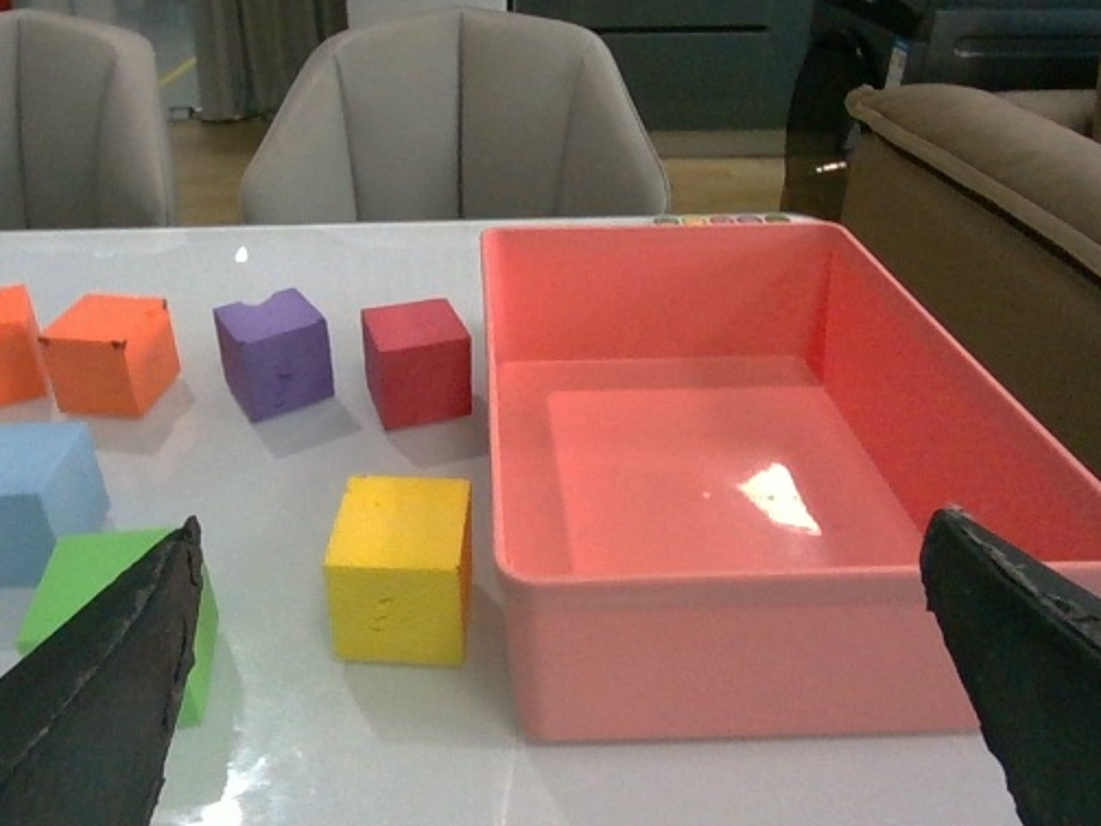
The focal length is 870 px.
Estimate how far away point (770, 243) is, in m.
0.585
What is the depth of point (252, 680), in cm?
40.5
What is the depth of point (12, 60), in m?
1.025
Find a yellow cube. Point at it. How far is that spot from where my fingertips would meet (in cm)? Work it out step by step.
Where the fingertips would meet: pixel (524, 540), depth ≈ 10.0 cm
Yellow cube: pixel (400, 564), depth ≈ 37.7 cm
Ahead = object depth - fingertip depth = 37.7 - 10.0 = 27.7 cm
Right of the fingertips ≈ -3.2 cm
Down from the fingertips ≈ 7.3 cm
Straight-line distance = sqrt(ahead^2 + right^2 + down^2) = sqrt(27.7^2 + (-3.2)^2 + 7.3^2) = 28.8 cm
